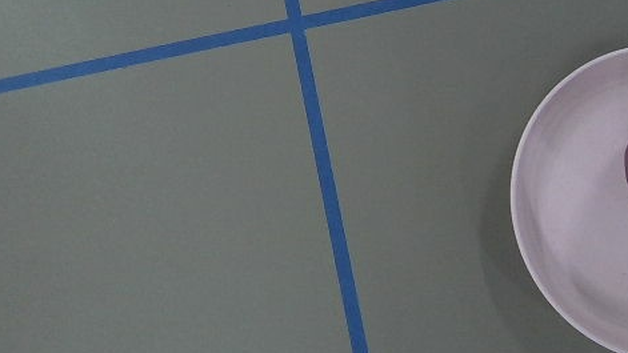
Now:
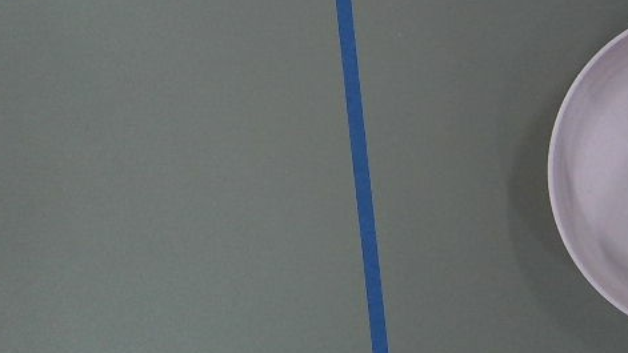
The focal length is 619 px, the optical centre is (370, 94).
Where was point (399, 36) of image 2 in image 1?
[361, 103]
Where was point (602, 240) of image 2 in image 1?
[574, 277]
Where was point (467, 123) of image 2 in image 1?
[433, 178]
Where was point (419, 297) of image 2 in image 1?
out of view
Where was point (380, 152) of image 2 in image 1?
[354, 215]
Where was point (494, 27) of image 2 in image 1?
[447, 86]
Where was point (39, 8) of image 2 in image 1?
[22, 112]
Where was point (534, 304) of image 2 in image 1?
[518, 349]
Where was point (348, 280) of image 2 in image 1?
[336, 345]
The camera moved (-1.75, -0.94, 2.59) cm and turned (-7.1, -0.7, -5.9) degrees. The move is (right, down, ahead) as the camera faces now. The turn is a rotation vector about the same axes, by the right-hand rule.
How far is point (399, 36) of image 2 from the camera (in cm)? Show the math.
Match in image 1: (361, 103)
Lens distortion: small
Without the rotation = (361, 103) rotated by (7.1, 0.7, 5.9) degrees = (372, 26)
Disparity in x = 372 − 399 = -27 px
Pixels from centre = 372 − 370 = 2 px
Depth = (focal length × move right − pixels from centre × move ahead) ÷ disparity = (619 × (-1.75) − 2 × 2.59) ÷ (-27) = (-1083.25 − 5.18) ÷ (-27) = -1088.43 ÷ (-27) = 40.3 cm
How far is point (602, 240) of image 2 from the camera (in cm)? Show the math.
Match in image 1: (574, 277)
Lens distortion: small
Without the rotation = (574, 277) rotated by (7.1, 0.7, 5.9) degrees = (561, 216)
Disparity in x = 561 − 602 = -41 px
Pixels from centre = 561 − 370 = 191 px
Depth = (focal length × move right − pixels from centre × move ahead) ÷ disparity = (619 × (-1.75) − 191 × 2.59) ÷ (-41) = (-1083.25 − 494.69) ÷ (-41) = -1577.94 ÷ (-41) = 38.5 cm
